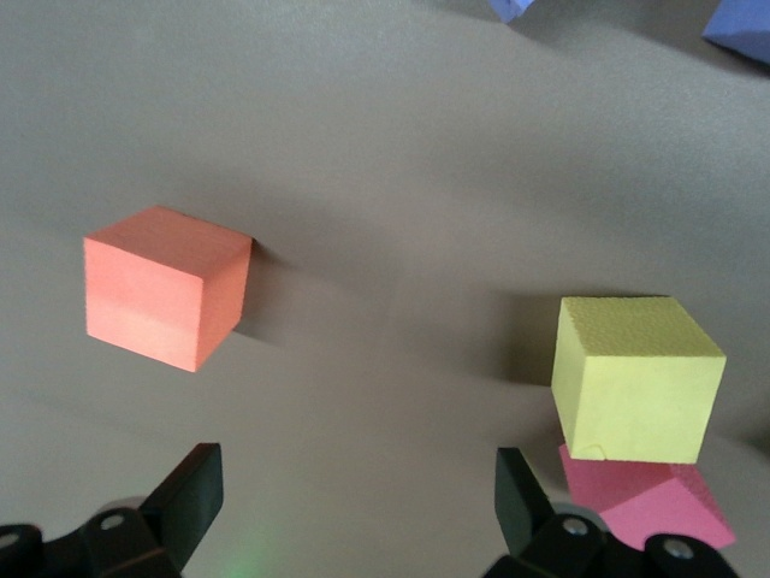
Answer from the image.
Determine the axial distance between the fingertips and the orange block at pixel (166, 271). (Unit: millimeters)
65 millimeters
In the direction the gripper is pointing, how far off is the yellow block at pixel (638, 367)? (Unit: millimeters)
50 millimeters
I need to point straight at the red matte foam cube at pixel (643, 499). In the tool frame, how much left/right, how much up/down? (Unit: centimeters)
right 14.5 centimeters, then down 5.3 centimeters
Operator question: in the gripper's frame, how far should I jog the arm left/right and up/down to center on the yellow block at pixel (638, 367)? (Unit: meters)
right 0.124 meters, then up 0.024 meters
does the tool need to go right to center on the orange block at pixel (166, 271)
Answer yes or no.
no
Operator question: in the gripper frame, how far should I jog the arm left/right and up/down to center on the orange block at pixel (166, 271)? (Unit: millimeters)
left 97 millimeters, then up 68 millimeters
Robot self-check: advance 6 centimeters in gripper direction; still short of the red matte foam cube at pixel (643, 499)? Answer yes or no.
yes
